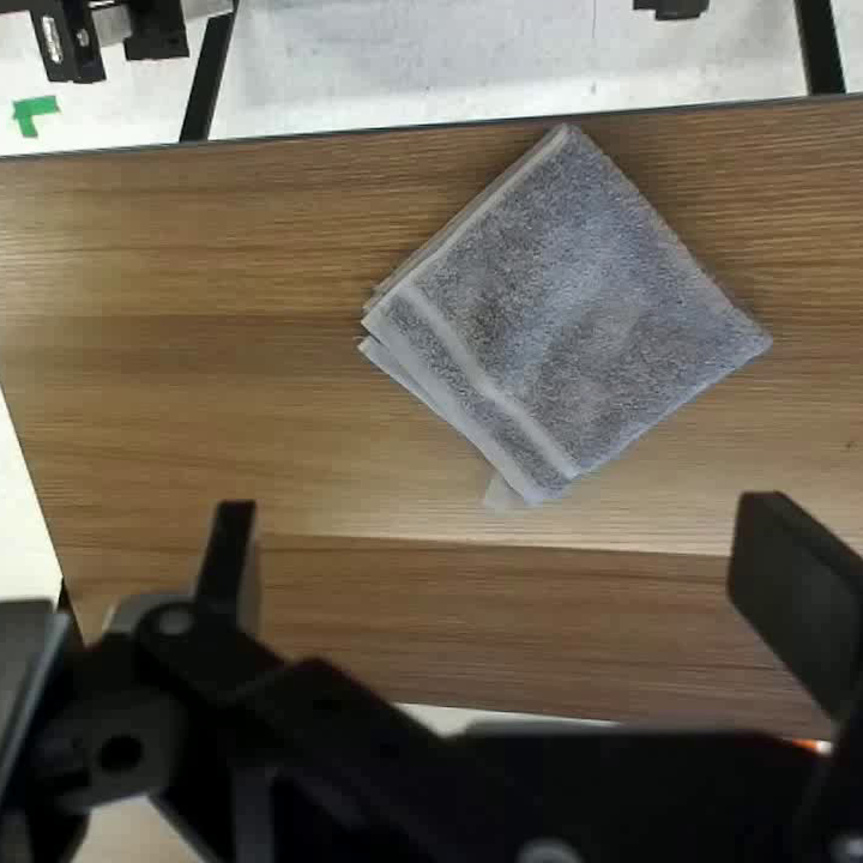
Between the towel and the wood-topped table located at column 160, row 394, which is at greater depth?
The wood-topped table.
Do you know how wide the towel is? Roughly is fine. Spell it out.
Seventeen centimetres.
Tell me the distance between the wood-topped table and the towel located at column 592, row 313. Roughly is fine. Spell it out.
Thirty centimetres.
